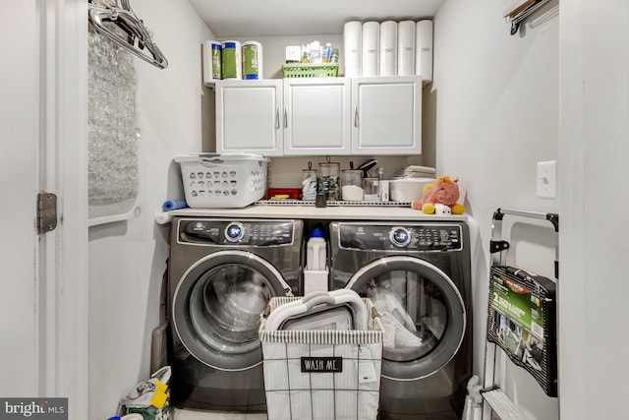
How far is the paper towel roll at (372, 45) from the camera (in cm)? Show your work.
Edge pixels: (371, 21), (370, 76)
Physical size ~ 39.5 cm
Size in the image = sqrt((371 - 370)**2 + (76 - 21)**2) = 55 px
Focal length ~ 320 px
Depth = focal length * physical size / size in the image = 320 * 39.5 / 55 = 229.8 cm
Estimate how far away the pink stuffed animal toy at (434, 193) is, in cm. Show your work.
Edge pixels: (411, 206), (463, 206)
Physical size ~ 28.6 cm
Size in the image = 463 - 411 = 52 px
Depth = focal length * physical size / size in the image = 320 * 28.6 / 52 = 176.0 cm
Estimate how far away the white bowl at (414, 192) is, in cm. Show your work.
Edge pixels: (389, 181), (433, 181)
Physical size ~ 29.1 cm
Size in the image = 433 - 389 = 44 px
Depth = focal length * physical size / size in the image = 320 * 29.1 / 44 = 211.6 cm
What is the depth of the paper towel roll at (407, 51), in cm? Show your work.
Edge pixels: (406, 20), (406, 75)
Physical size ~ 39.3 cm
Size in the image = 75 - 20 = 55 px
Depth = focal length * physical size / size in the image = 320 * 39.3 / 55 = 228.7 cm
